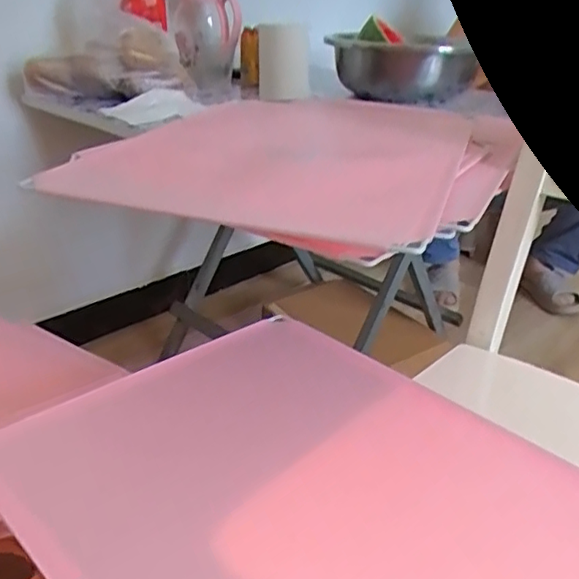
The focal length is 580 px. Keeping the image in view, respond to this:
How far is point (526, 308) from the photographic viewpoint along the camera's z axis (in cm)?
167.0

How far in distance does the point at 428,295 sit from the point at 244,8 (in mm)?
701

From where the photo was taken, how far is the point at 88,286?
1206 mm

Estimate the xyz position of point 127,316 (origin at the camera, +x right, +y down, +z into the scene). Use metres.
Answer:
(-0.399, 0.067, 1.433)

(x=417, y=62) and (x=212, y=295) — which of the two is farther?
(x=212, y=295)

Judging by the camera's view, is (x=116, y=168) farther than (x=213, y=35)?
No

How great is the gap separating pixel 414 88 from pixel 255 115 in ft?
1.548

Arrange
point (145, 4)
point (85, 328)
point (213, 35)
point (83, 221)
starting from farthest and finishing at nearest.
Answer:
point (85, 328) → point (213, 35) → point (145, 4) → point (83, 221)

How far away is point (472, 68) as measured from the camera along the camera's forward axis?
1115mm

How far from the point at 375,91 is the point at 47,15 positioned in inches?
24.30

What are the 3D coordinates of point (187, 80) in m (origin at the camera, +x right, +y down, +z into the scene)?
(-0.175, -0.358, 0.996)

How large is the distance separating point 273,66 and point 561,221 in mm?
1000

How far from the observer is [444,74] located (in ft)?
3.597

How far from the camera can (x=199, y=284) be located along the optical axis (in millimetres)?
1279

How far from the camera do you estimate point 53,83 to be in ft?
3.169

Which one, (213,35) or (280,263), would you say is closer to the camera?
(213,35)

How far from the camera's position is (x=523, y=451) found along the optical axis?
0.472m

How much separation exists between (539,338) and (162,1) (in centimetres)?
123.5

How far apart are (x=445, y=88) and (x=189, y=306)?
2.257ft

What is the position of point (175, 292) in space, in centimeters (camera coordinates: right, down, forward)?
(-28.9, 0.6, 147.0)

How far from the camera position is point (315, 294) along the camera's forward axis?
147.5 centimetres

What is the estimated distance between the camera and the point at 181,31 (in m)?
1.184

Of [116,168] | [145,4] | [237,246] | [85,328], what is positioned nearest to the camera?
[116,168]
